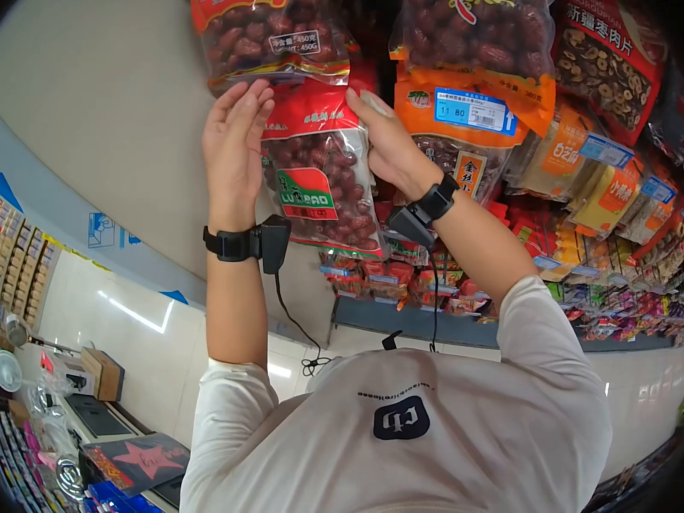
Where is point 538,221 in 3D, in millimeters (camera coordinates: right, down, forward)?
(512, -89, 535)

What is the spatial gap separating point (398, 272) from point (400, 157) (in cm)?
69.5

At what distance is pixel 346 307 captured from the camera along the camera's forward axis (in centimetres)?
145.0

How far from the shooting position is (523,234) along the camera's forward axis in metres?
0.556

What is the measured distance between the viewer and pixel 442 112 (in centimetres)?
24.3

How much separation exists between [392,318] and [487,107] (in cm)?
131.6

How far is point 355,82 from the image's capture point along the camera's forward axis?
34.3cm

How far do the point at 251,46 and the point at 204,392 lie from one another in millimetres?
417

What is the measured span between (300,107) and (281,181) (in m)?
0.119

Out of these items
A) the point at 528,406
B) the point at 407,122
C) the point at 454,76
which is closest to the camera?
the point at 528,406

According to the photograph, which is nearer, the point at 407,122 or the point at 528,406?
the point at 528,406

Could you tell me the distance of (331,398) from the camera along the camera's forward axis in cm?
29.2

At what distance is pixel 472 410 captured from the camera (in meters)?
0.200

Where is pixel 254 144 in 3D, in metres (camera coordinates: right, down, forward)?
(-0.104, -0.136, 0.285)

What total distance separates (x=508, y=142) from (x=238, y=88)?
0.385m

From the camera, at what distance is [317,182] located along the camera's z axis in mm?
348

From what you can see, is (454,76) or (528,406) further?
(454,76)

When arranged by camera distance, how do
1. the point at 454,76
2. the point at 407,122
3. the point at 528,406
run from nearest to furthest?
1. the point at 528,406
2. the point at 454,76
3. the point at 407,122

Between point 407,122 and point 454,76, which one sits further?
point 407,122

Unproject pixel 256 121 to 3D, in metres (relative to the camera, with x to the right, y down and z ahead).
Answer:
(-0.103, -0.167, 0.279)

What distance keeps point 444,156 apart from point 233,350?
42.7cm

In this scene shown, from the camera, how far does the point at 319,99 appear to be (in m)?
0.293

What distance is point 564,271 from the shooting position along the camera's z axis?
0.585 meters
